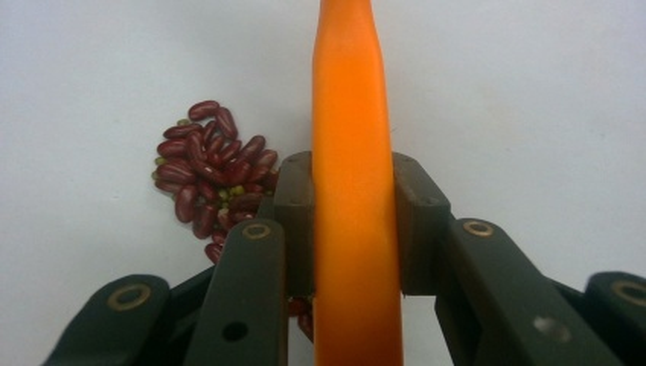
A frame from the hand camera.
Prompt: Estimate depth: the point at (441, 87).
A: 178 mm
B: 89 mm
Response: A

Prompt: how far away is the point at (605, 48) from the camera in this shot
A: 204 mm
B: 428 mm
Response: A

Prompt: From the camera, how far is the point at (239, 104)?
A: 259 mm
B: 158 mm
Response: B

